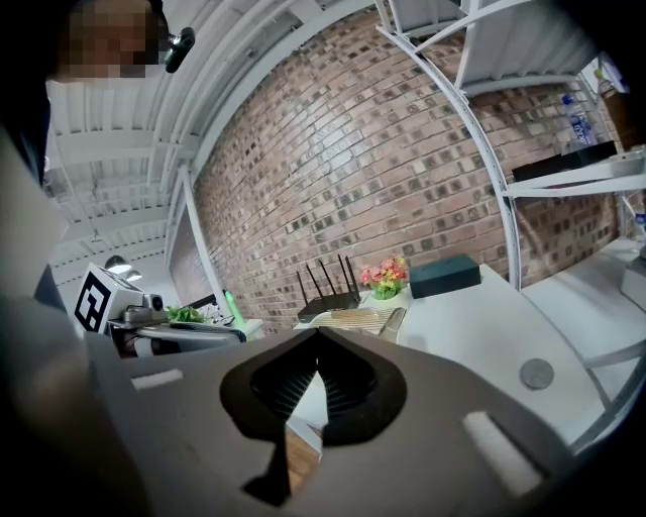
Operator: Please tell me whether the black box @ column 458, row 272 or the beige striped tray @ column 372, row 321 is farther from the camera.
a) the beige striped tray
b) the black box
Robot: b)
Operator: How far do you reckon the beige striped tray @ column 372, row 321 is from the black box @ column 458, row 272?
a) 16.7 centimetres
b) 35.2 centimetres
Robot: b)
